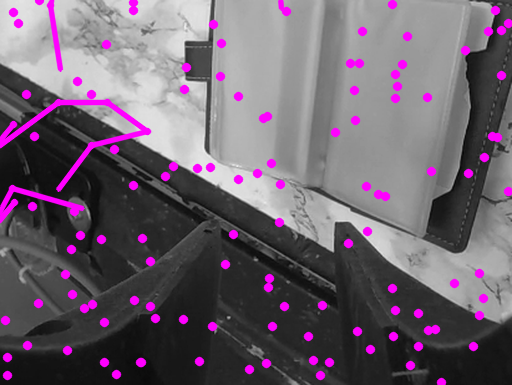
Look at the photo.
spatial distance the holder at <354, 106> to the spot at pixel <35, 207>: 320 mm
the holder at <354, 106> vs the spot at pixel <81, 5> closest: the holder at <354, 106>
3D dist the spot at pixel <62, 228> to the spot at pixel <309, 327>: 233 mm
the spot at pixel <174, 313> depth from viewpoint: 97 mm
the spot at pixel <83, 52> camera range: 349 mm
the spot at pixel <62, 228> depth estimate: 414 mm
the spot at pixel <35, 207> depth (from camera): 430 mm
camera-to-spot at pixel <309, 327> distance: 287 mm
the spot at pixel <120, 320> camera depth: 81 mm
